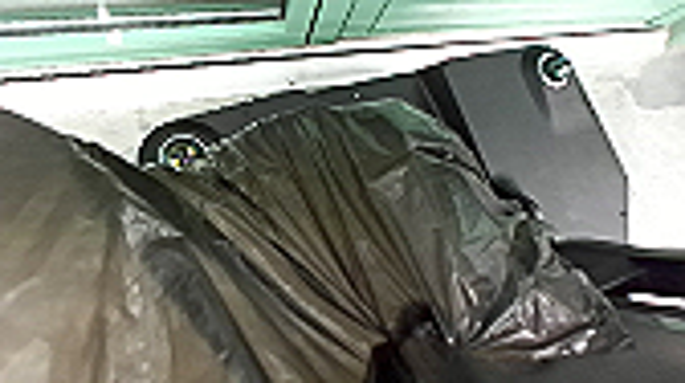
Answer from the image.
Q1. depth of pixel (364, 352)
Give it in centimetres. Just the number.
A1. 12.1

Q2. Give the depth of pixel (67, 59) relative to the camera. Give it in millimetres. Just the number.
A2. 649

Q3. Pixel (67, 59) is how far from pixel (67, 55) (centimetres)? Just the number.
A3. 0.8

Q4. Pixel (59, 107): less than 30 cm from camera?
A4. no

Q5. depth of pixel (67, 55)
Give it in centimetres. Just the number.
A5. 64.4

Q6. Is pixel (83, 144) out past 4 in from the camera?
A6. yes

